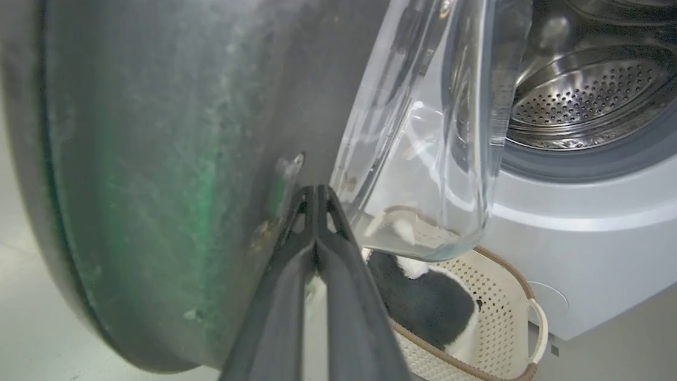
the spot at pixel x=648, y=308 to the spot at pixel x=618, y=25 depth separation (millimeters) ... 373
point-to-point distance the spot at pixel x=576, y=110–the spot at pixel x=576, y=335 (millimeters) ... 470
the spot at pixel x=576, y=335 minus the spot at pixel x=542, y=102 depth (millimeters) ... 160
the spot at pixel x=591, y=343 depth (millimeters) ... 647
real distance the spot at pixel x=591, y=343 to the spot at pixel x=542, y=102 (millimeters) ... 552
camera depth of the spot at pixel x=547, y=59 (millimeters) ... 420
